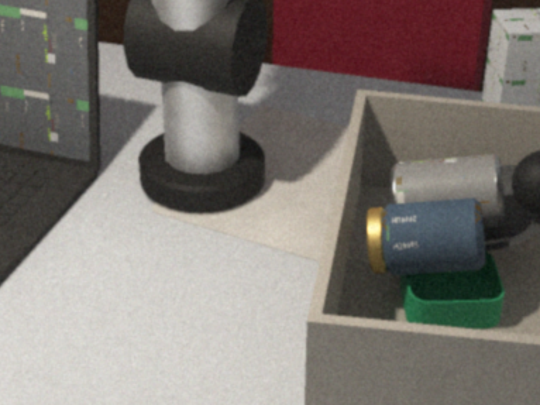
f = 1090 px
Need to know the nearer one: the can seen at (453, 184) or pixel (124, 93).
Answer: Closer: the can seen at (453, 184)
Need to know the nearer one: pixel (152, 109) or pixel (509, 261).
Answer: Closer: pixel (509, 261)
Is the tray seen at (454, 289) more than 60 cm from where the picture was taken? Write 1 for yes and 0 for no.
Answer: 1
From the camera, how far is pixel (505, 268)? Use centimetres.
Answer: 112.5 cm from the camera.
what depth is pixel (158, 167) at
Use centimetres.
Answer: 122.6 cm.
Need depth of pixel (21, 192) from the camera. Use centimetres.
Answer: It's 122.7 cm away.
